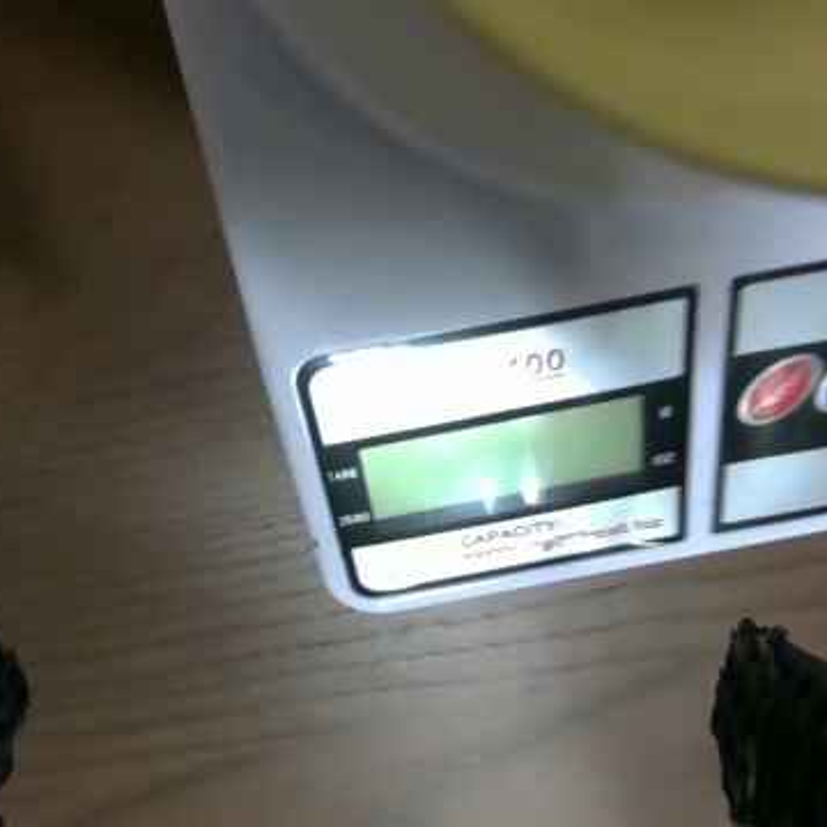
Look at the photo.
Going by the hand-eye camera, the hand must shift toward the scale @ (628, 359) up.
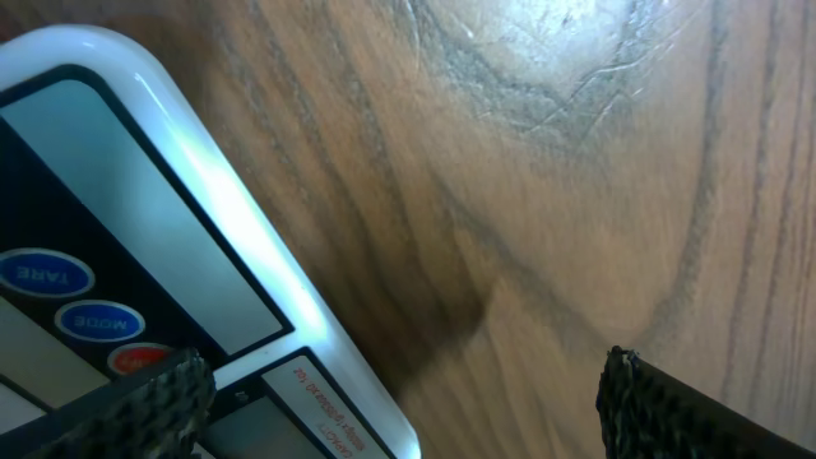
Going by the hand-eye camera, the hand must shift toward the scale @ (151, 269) up.
